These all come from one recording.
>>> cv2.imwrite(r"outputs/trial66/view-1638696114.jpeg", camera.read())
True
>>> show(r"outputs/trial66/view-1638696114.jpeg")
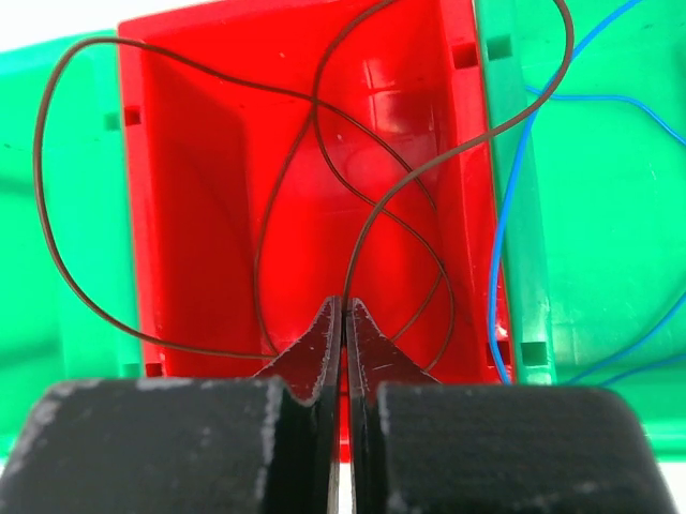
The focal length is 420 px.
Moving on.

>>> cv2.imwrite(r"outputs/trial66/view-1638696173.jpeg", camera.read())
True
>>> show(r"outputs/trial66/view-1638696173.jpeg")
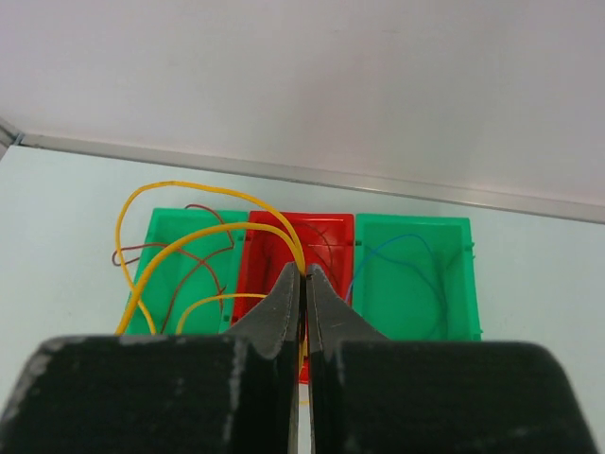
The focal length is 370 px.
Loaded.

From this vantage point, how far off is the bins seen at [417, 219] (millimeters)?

approximately 397 mm

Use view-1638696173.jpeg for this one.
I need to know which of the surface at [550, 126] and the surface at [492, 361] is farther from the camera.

the surface at [550, 126]

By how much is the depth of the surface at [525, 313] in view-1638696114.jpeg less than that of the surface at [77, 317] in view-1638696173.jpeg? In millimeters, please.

367 mm

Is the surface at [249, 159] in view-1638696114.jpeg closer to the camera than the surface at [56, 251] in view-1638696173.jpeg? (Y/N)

Y

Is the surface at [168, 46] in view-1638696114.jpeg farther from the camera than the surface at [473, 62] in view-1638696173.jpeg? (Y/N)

N

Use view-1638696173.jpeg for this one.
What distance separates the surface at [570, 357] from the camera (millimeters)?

approximately 393 mm

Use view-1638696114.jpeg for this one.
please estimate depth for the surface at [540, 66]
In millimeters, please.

approximately 185 mm

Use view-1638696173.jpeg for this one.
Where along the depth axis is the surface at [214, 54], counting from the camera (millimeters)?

approximately 380 mm

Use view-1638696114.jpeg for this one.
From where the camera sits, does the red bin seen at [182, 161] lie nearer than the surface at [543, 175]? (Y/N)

Y

